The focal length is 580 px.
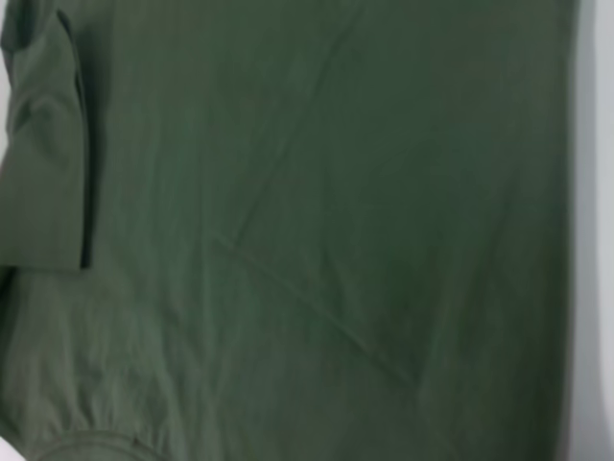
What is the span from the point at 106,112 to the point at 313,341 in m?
0.24

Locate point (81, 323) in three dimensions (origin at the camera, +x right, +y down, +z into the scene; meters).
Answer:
(-0.153, 0.060, 0.386)

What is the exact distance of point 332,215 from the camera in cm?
26.5

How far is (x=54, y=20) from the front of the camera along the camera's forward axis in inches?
16.74

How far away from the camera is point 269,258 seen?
11.28 inches

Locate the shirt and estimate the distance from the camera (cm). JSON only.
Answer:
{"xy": [307, 231], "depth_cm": 27.3}

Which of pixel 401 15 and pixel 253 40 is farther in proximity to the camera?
pixel 253 40

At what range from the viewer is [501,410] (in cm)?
20.6

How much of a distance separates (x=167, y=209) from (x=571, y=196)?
0.745 feet

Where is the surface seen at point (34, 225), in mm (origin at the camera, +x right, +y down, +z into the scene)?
(-208, -5, 439)

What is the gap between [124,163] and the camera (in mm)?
383

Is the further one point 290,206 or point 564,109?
point 290,206

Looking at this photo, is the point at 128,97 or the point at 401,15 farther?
the point at 128,97

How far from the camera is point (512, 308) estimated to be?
208 millimetres

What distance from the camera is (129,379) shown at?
0.34m

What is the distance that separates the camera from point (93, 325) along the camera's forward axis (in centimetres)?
37.6

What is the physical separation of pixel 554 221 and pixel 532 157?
2.5 cm

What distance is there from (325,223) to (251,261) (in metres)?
0.05
